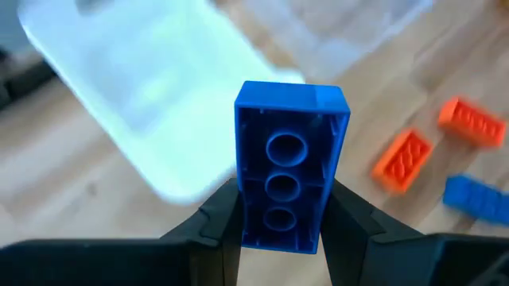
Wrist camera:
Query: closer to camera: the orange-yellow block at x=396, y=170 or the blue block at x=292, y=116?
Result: the blue block
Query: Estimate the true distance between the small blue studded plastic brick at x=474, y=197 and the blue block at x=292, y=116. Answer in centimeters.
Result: around 29.2 cm
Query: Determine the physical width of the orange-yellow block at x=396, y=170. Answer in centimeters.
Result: around 3.7 cm
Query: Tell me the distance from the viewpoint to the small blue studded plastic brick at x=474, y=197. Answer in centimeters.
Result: around 26.4 cm
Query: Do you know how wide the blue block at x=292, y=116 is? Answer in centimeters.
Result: around 3.1 cm
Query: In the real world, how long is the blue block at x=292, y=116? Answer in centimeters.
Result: around 6.3 cm
